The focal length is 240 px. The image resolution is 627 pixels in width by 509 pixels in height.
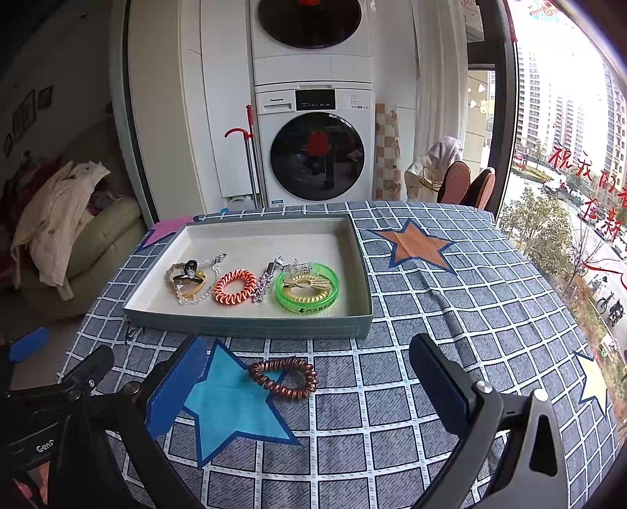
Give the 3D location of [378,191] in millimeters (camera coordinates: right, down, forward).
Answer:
(429, -456, 1349)

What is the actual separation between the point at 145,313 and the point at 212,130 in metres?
1.170

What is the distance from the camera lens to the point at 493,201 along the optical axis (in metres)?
0.846

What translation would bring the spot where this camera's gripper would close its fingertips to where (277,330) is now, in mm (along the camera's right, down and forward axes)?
(-30, 25, 97)

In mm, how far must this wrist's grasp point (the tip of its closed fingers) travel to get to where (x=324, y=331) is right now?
100

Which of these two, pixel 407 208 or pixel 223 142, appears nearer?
pixel 407 208

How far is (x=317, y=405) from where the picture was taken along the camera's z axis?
7.10 inches

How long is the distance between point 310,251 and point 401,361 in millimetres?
206

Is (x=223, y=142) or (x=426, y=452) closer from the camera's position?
(x=426, y=452)

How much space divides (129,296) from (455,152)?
1.093 metres

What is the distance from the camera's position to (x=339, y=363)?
8.34 inches

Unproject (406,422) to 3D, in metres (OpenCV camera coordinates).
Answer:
(0.083, 0.129, 0.157)

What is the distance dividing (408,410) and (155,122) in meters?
1.163

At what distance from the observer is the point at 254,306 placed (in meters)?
0.272

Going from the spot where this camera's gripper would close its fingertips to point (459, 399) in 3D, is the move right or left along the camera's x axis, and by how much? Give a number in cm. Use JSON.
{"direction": "right", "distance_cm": 5.0}

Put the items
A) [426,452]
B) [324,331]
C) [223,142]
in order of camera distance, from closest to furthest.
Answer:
1. [426,452]
2. [324,331]
3. [223,142]

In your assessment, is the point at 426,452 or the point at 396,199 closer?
the point at 426,452

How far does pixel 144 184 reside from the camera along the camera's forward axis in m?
0.891

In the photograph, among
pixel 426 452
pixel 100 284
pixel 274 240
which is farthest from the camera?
pixel 100 284

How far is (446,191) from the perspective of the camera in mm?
745

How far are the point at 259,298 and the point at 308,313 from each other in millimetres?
62

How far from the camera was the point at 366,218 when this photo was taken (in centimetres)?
43.4

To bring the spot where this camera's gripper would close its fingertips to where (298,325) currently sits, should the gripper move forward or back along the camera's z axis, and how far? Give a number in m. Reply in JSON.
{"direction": "forward", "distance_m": 0.090}

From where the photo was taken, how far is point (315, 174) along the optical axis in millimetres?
1214

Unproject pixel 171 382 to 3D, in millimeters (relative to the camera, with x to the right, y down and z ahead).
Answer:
(-50, 42, 71)

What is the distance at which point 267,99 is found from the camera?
3.129ft

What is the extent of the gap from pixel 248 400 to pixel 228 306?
120mm
